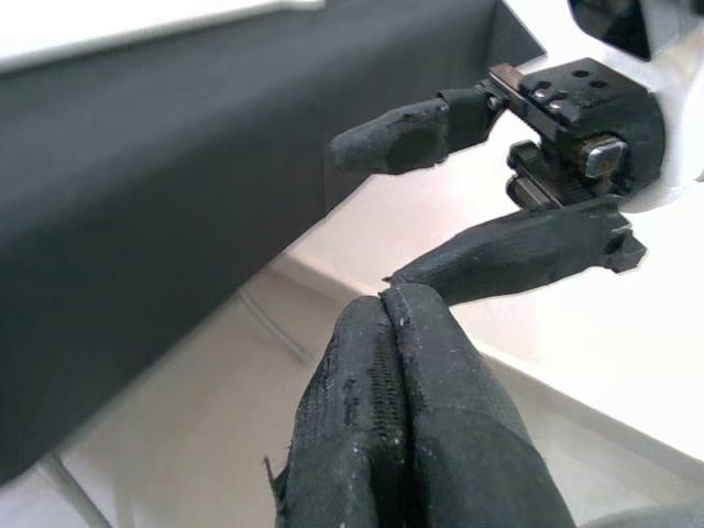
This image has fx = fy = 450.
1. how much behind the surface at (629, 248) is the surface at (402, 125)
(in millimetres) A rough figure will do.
30 millimeters
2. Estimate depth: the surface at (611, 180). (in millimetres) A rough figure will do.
155 millimeters
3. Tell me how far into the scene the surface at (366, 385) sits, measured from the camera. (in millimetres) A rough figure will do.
63 millimeters
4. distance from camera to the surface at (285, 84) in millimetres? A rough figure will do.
292 millimeters
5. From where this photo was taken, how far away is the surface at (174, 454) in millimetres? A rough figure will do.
793 millimeters
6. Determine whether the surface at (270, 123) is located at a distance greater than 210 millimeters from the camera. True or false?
True
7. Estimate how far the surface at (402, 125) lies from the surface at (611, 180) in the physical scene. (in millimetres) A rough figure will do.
77 millimeters
